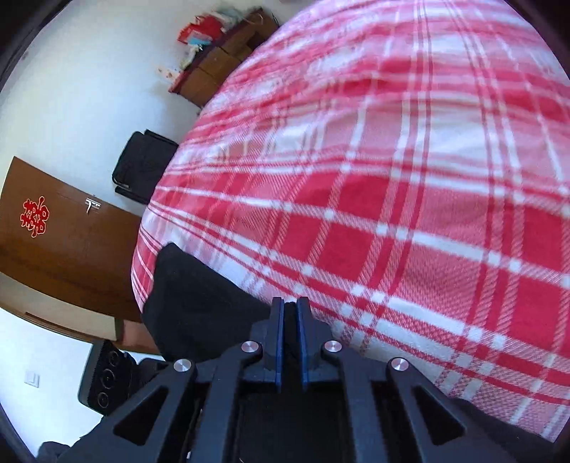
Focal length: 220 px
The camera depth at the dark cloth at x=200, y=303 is 0.197 meters.
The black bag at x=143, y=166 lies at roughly 1.511 meters from the camera.
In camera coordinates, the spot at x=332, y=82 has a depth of 0.206 meters.
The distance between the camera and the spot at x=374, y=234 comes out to 0.129 meters.
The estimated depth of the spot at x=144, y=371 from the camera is 0.191 meters.
